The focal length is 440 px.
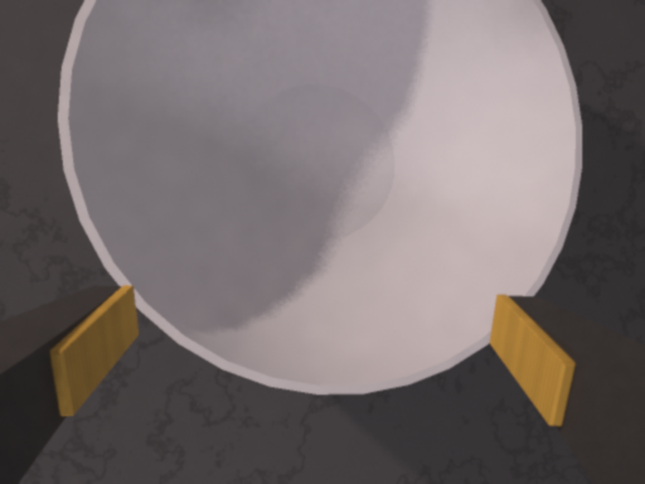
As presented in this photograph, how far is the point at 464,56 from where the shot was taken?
0.666ft

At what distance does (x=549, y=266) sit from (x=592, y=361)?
0.348ft

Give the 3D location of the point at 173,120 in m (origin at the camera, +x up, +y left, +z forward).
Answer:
(0.052, 0.064, 0.188)

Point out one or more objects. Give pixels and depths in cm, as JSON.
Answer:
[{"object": "bowl", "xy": [321, 175], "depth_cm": 21.3}]

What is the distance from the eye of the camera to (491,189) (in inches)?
7.99

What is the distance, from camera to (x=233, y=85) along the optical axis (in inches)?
8.04

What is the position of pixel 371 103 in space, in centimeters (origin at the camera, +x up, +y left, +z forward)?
(6.9, -2.4, 22.0)

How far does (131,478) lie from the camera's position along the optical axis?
194 millimetres

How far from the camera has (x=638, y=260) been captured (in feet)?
0.82

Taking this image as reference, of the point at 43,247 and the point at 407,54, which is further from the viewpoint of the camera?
the point at 407,54

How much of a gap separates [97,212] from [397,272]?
0.13 meters

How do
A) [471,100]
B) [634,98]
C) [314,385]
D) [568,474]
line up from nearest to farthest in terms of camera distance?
1. [314,385]
2. [471,100]
3. [568,474]
4. [634,98]

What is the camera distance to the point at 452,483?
0.729 ft

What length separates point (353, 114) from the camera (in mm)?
218

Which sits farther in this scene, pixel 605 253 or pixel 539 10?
pixel 605 253

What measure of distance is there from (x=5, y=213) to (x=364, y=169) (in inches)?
6.41

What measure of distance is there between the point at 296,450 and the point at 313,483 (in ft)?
0.06

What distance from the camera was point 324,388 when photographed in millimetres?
149
